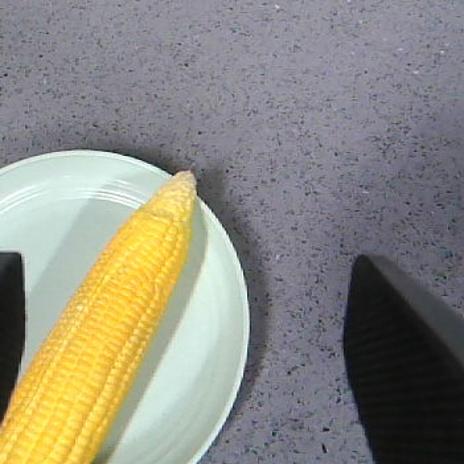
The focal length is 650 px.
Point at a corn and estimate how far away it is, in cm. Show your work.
Location: (65, 402)
Edge pixels: (62, 312), (144, 352)
Size in the image = sqrt((144 - 62)^2 + (352 - 312)^2) = 91 px
Real size: about 4.6 cm
Distance = focal length * real size / size in the image = 650 * 4.6 / 91 = 32.9 cm
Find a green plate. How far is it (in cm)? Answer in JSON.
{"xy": [53, 208], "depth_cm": 39.7}
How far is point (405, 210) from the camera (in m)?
0.401
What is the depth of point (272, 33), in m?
0.466
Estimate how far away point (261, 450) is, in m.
0.342
